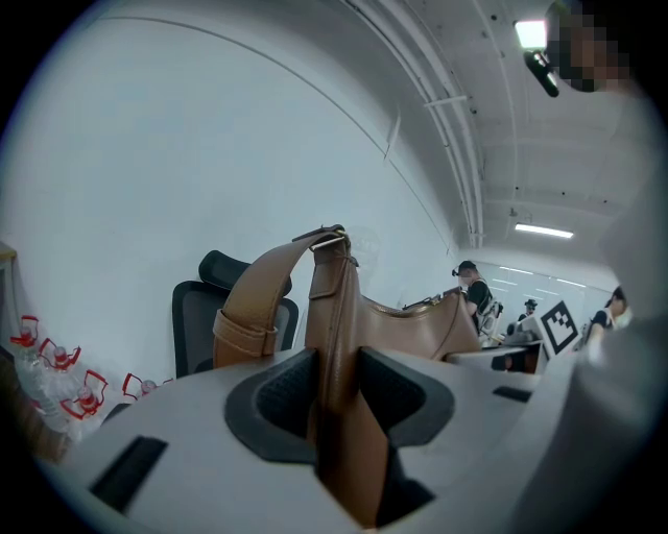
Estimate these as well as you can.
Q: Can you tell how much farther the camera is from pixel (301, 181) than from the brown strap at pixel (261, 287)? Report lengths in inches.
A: Roughly 26.9 inches
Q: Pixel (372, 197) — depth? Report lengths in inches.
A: Roughly 44.8 inches
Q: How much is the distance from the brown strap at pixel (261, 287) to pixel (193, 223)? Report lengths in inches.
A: Roughly 27.3 inches
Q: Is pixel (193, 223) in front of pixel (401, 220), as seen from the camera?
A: Yes
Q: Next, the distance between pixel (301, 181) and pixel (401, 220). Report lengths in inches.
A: Roughly 42.9 inches
